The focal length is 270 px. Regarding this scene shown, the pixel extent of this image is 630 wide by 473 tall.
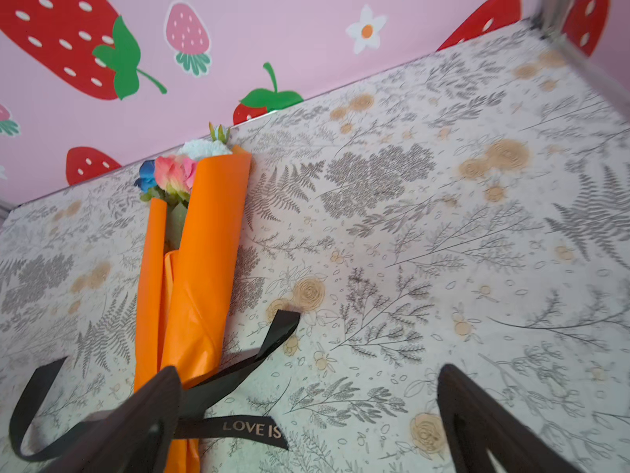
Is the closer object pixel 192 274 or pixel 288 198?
pixel 192 274

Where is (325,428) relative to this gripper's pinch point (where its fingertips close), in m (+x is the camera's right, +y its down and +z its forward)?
(0.013, 0.117, 0.153)

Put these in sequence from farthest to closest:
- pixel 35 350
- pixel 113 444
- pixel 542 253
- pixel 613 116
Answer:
pixel 35 350
pixel 613 116
pixel 542 253
pixel 113 444

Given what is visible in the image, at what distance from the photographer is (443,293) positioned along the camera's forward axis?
0.27 m

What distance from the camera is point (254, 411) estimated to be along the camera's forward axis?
10.70 inches

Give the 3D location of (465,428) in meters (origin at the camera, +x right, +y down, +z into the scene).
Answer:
(0.045, 0.054, 0.082)

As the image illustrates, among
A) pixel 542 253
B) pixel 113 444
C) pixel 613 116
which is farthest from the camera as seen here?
pixel 613 116

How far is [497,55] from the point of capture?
1.285 ft

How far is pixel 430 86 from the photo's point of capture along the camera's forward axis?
0.41m

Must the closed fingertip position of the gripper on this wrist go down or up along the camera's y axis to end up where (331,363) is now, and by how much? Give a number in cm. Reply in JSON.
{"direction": "down", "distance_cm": 7.1}

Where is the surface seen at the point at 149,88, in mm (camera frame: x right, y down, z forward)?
(-299, -248, 464)

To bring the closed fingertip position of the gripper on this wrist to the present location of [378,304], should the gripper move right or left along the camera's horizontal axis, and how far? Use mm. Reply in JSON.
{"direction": "right", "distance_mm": 70}

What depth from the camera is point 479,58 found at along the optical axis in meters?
0.40

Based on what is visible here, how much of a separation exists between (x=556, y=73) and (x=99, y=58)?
0.68 metres

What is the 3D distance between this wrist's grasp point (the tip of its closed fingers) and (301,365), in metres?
0.20

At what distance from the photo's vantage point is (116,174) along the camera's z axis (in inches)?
21.91

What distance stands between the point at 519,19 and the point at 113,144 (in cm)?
78.1

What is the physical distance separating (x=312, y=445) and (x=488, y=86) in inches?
18.33

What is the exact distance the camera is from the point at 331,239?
33.5 cm

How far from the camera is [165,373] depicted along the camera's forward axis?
8.8cm

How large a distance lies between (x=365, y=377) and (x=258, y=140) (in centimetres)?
38.4

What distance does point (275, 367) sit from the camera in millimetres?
285

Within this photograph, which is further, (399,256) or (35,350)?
(35,350)

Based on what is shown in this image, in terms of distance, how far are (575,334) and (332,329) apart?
0.21 m

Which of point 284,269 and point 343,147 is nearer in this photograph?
point 284,269

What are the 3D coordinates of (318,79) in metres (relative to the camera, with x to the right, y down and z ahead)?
(0.006, -0.269, 0.480)

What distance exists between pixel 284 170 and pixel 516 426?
0.39 m
